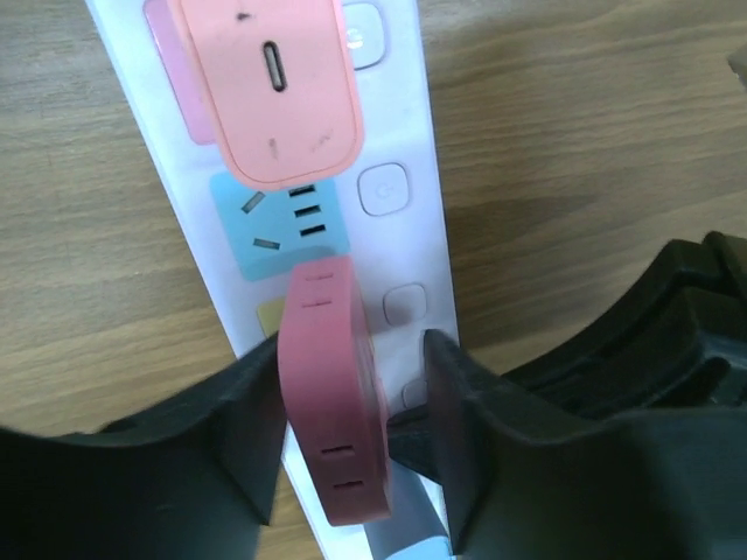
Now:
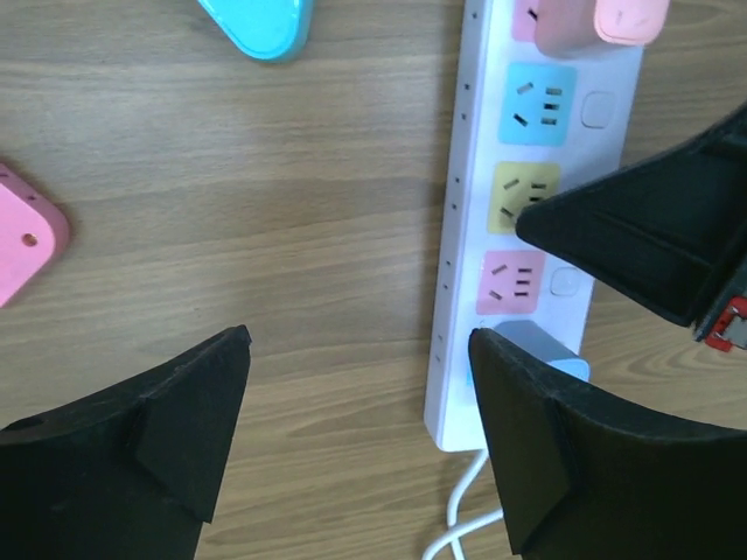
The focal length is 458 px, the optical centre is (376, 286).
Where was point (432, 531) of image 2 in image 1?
out of view
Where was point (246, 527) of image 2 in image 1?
out of view
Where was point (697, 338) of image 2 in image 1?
moved
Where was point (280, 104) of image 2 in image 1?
out of view
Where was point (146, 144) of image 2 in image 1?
out of view
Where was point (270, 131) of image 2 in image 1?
out of view
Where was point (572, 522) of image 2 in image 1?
on the gripper
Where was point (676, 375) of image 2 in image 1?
hidden
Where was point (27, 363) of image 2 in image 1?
out of view
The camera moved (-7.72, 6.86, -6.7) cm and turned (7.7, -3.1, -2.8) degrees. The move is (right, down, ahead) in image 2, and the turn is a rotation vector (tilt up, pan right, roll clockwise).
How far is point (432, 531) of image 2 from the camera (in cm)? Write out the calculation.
Same point in image 1: out of view, so can't triangulate
Estimated depth ≈ 31.7 cm
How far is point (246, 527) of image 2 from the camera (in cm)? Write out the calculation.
Same point in image 1: out of view, so can't triangulate
Estimated depth ≈ 28.7 cm
